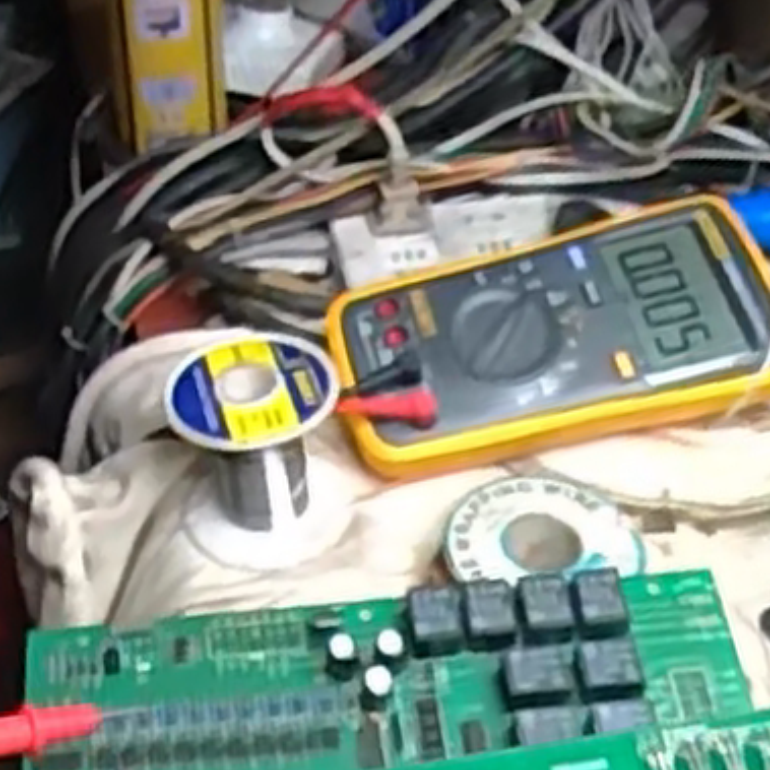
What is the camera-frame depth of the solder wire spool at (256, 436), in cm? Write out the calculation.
Edges: (256, 331), (256, 571)
Real span parallel to the image plane: about 9.2 cm
Apparent span = 571 - 331 = 240 px
Focal length: about 1420 px
Depth = focal length * real span / apparent span = 1420 * 9.2 / 240 = 54.4 cm
